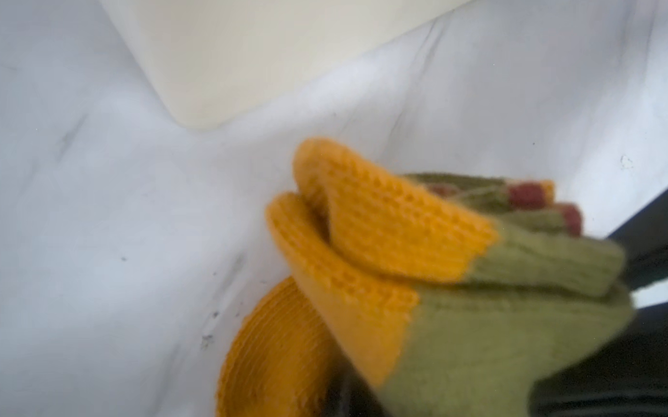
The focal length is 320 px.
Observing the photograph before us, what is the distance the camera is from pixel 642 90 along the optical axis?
0.175m

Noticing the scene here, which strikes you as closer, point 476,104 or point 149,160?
point 149,160

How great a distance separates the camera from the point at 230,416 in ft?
0.284

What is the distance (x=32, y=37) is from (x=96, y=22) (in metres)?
0.015

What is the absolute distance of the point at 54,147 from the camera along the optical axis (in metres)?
0.089

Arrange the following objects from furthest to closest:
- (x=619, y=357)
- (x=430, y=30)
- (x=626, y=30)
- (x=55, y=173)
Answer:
(x=626, y=30), (x=430, y=30), (x=55, y=173), (x=619, y=357)

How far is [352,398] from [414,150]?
0.081m

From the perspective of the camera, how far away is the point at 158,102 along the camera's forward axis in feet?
0.317

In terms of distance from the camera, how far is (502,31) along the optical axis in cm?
14.3

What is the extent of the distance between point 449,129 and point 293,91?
0.208 feet

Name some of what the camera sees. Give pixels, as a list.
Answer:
- socks (468,327)

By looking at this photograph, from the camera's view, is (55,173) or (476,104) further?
(476,104)

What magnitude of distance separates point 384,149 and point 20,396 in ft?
0.375

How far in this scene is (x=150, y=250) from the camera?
0.304ft

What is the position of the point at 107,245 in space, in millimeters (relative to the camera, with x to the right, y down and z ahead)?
(-58, 9, 90)

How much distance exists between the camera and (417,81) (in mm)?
125

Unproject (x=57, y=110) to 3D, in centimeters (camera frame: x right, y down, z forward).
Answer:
(-6.9, -2.3, 9.0)

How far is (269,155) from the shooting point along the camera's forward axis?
10.5cm
